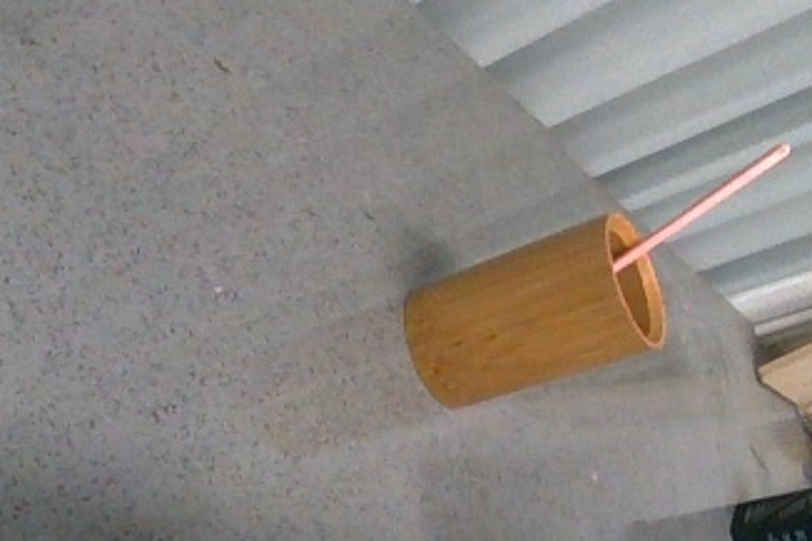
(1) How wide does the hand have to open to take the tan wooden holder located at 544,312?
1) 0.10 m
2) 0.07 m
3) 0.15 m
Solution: 2)
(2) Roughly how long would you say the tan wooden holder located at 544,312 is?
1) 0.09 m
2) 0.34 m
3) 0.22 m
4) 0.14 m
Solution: 4)
